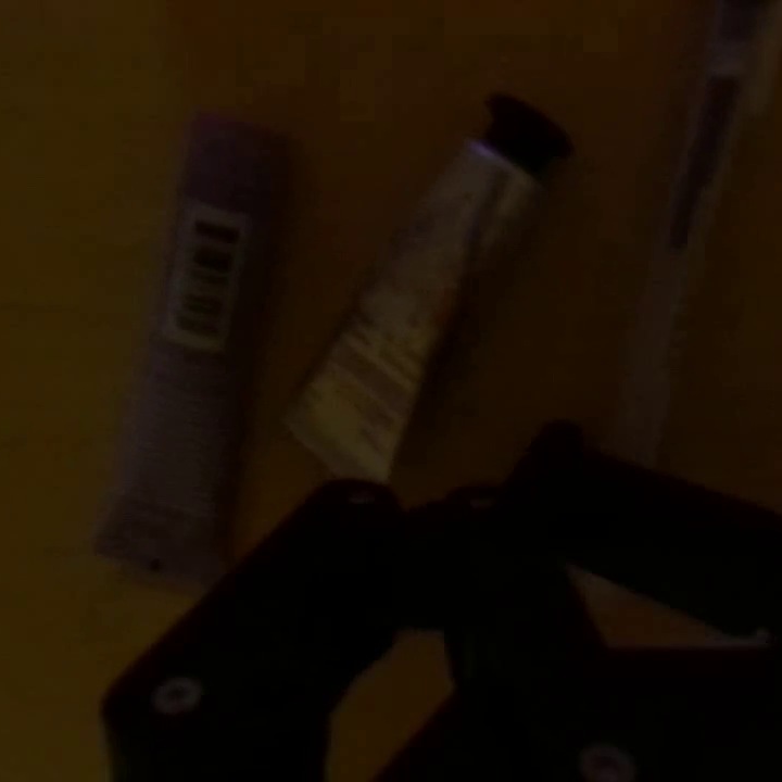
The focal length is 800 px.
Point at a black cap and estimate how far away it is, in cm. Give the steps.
Position in the image: (522, 137)
Endpoints: (491, 113), (558, 158)
Size in pixels = √((558 − 491)² + (158 − 113)²) = 81 px
Physical size ≈ 1.5 cm
Distance = focal length × physical size / size in pixels = 800 × 1.5 / 81 = 14.8 cm
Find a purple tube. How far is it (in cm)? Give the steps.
Position in the image: (161, 533)
Endpoints: (155, 572), (256, 127)
Size in pixels = √((256 − 155)² + (572 − 127)²) = 456 px
Physical size ≈ 9.4 cm
Distance = focal length × physical size / size in pixels = 800 × 9.4 / 456 = 16.5 cm
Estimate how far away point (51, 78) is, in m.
0.16
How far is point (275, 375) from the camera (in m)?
0.16
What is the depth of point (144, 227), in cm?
16.2
